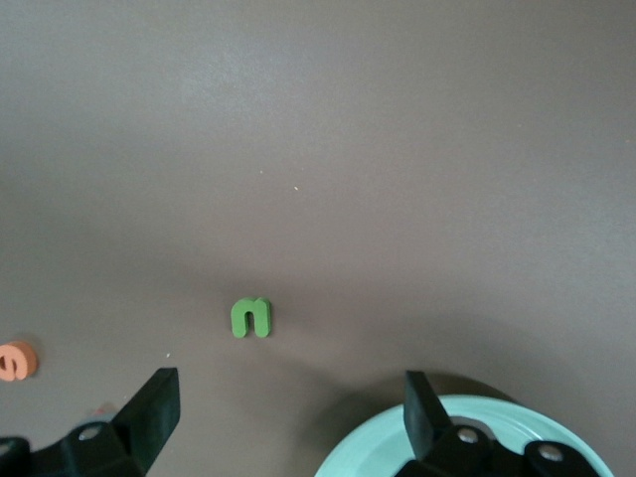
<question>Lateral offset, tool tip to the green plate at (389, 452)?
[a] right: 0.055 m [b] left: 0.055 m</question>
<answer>a</answer>
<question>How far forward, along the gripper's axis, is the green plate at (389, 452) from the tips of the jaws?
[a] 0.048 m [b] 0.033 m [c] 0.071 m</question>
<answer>c</answer>
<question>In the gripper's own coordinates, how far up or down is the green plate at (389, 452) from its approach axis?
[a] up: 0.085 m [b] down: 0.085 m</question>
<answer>b</answer>
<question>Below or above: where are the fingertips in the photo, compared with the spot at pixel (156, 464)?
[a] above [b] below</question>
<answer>a</answer>
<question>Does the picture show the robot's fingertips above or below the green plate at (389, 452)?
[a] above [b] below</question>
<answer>a</answer>
